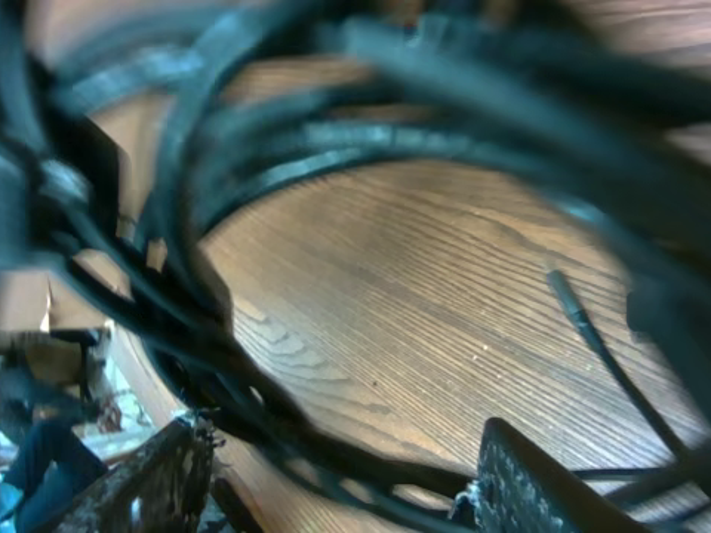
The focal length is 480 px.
In the real scene, point 138,505 and point 310,418 are separated by 15.3 in, point to point.
Along the camera's viewing axis, point 695,431 is 9.0 in out.
A string stretched from point 462,304 to point 341,296 would measure 4.9 in.
Depth comparison of point 462,304 and point 310,418: the farther is point 310,418.
